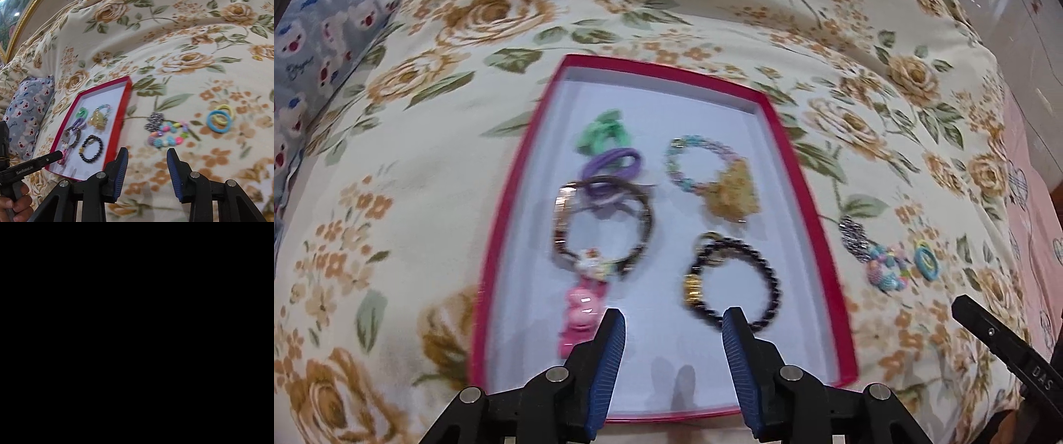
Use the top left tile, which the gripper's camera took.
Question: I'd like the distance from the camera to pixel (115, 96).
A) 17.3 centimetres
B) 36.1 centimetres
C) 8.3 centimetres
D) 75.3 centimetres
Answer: B

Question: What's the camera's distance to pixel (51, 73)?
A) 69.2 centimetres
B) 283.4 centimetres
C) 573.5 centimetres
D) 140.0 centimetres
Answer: A

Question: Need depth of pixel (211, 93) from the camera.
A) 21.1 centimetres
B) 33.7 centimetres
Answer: A

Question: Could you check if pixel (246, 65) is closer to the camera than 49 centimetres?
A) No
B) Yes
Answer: B

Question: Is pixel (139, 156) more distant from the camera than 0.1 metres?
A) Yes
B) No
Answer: A

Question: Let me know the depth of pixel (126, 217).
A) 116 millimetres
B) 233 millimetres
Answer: A

